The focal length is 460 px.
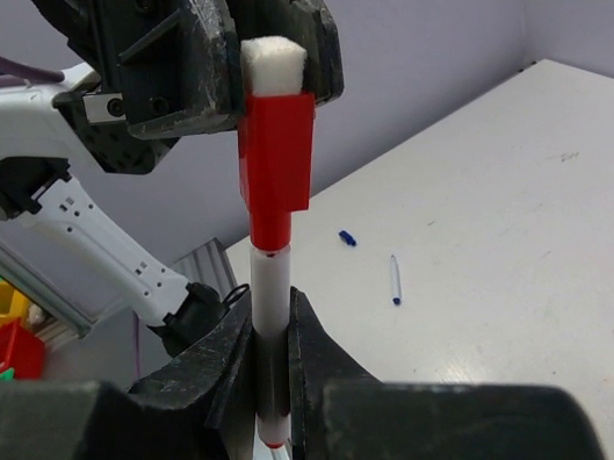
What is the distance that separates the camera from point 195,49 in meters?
0.089

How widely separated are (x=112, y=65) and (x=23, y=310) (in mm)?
949

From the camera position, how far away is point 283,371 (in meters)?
0.081

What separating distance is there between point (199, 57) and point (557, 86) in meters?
0.867

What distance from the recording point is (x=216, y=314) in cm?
58.0

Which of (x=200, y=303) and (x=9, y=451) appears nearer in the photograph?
(x=9, y=451)

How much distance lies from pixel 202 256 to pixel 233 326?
2.578 ft

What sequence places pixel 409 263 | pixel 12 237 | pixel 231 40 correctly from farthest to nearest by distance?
pixel 12 237 > pixel 409 263 > pixel 231 40

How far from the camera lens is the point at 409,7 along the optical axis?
789mm

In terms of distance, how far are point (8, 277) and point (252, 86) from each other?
2.763 feet

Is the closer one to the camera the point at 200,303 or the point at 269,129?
the point at 269,129

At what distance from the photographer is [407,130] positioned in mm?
916

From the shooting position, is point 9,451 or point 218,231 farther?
point 218,231

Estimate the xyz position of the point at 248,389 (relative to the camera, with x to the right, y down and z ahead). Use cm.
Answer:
(-1.1, 3.0, 8.3)

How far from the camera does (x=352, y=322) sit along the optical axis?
0.620 metres

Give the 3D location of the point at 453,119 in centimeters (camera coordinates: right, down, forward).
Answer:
(27.0, -20.5, 85.8)

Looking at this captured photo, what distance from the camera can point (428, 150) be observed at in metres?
0.821

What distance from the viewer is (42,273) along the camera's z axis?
78.5 centimetres

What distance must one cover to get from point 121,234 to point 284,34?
18.37 inches

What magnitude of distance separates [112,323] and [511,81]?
86.8cm

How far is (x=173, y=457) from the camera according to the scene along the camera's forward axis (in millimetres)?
47

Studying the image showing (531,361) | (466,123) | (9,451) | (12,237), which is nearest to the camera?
(9,451)

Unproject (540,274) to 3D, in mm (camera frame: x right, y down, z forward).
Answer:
(282, 54, 557)
